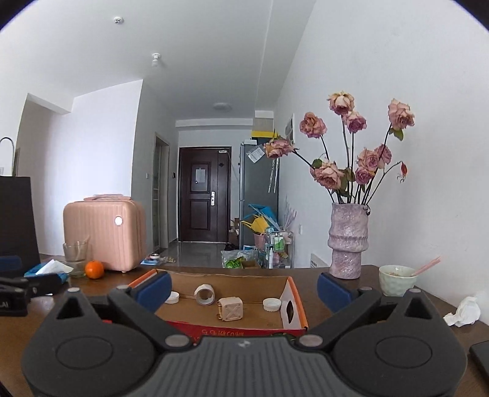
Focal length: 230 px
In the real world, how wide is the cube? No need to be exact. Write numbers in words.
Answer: Five centimetres
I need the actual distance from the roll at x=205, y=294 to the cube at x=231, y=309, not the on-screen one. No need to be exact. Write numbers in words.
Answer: Eleven centimetres
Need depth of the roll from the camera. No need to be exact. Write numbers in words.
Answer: Fifty centimetres
